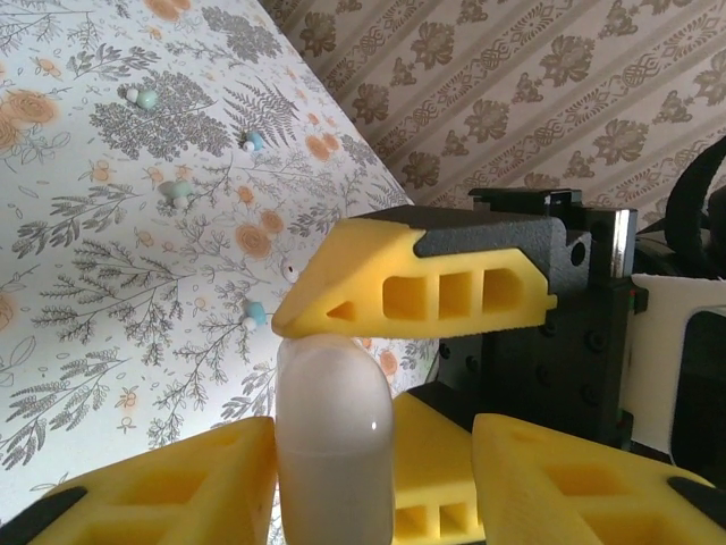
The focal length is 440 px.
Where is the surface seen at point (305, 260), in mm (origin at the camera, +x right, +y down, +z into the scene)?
(-67, -14, 482)

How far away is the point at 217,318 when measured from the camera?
0.371 metres

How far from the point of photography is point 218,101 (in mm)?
499

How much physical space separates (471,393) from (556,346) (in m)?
0.044

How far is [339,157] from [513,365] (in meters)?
0.530

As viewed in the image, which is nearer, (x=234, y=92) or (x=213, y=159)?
(x=213, y=159)

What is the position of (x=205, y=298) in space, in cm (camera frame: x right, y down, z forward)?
(-13.6, 2.1, 37.3)

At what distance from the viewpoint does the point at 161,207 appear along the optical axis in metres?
0.382

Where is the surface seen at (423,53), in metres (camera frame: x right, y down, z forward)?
(0.088, -0.338, 0.678)

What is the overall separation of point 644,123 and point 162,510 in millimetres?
738

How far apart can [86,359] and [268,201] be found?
9.82 inches

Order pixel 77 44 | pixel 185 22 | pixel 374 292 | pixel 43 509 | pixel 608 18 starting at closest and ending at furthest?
pixel 43 509, pixel 374 292, pixel 77 44, pixel 185 22, pixel 608 18

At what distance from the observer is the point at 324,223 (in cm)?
53.8

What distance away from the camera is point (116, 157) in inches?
14.62

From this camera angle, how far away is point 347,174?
2.055 feet

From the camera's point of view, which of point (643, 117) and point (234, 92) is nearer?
point (234, 92)

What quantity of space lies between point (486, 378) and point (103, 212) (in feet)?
1.046

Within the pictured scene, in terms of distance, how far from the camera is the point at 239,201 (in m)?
0.452

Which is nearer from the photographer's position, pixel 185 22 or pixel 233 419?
pixel 233 419

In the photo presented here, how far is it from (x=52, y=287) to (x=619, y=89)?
2.286 ft

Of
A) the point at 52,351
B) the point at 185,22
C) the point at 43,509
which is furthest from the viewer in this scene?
the point at 185,22

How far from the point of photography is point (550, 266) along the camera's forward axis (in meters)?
0.106

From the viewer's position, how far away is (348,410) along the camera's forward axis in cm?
7.5
